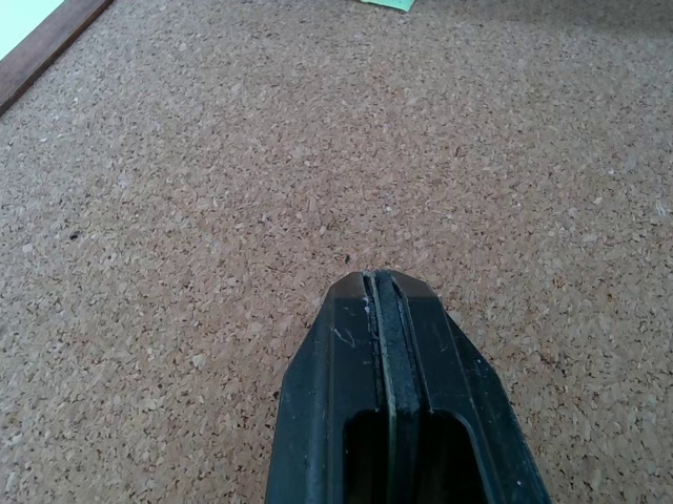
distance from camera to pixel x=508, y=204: 12 centimetres.
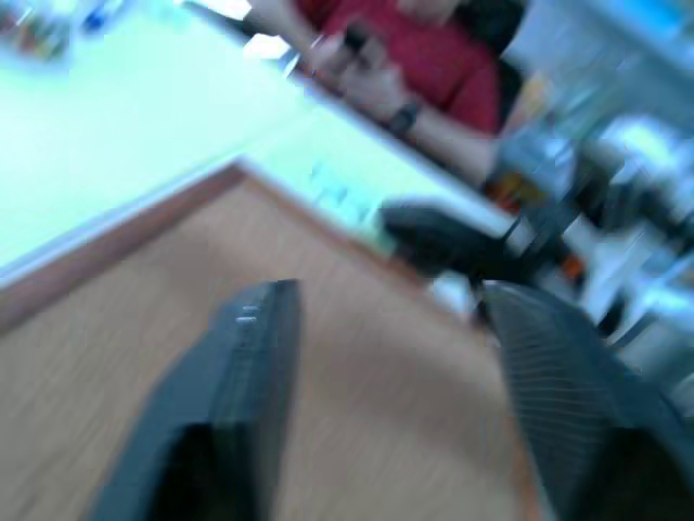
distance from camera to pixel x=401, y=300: 30 centimetres.
